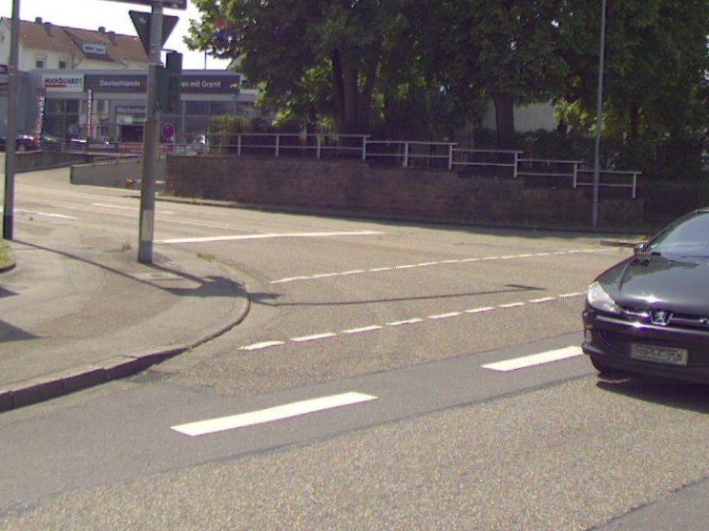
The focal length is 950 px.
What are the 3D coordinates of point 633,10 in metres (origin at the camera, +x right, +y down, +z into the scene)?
(9.54, -8.47, 33.10)

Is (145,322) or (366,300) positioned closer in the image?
(145,322)

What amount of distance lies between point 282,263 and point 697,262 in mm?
9187

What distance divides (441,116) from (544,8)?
125ft

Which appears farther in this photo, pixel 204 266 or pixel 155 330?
pixel 204 266

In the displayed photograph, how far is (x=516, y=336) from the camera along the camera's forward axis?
9.63 m

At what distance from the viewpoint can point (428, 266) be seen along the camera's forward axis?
52.9 feet

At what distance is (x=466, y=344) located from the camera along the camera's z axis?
9028mm

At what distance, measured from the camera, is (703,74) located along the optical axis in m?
36.1

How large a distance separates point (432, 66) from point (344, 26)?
8.68 meters

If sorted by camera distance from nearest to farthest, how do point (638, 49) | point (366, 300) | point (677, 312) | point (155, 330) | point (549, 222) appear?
point (677, 312), point (155, 330), point (366, 300), point (549, 222), point (638, 49)

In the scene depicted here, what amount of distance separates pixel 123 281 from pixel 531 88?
24174 mm

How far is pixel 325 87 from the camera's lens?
143 ft

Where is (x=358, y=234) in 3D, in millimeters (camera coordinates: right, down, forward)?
(64, -703, 22520)

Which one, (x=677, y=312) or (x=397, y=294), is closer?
(x=677, y=312)

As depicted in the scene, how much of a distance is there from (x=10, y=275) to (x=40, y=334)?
3692 millimetres

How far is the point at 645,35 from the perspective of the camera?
34.3 m

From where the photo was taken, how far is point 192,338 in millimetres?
8819

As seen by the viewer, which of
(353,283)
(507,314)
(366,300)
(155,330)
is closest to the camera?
(155,330)

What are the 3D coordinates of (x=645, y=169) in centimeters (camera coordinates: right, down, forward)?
(1077, -352, 3641)

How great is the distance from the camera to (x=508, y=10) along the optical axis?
108 ft

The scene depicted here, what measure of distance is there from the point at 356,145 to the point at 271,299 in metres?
26.8

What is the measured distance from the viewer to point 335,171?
34.1 m
